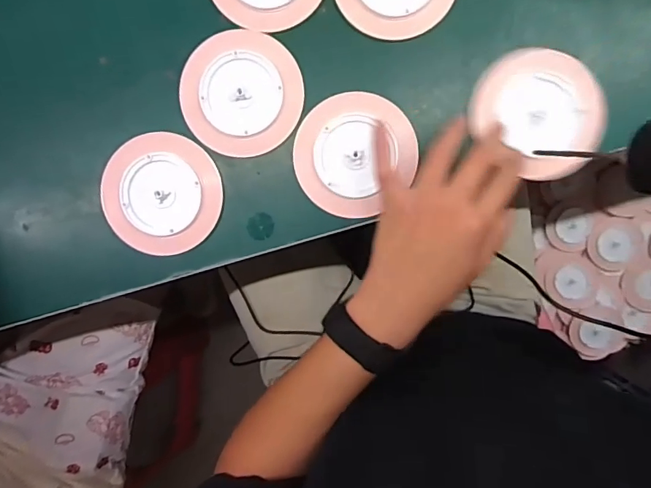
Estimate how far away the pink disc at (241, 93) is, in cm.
39.0
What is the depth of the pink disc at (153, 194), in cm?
40.1
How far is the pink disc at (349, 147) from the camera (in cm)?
39.0
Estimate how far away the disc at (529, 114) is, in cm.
38.2
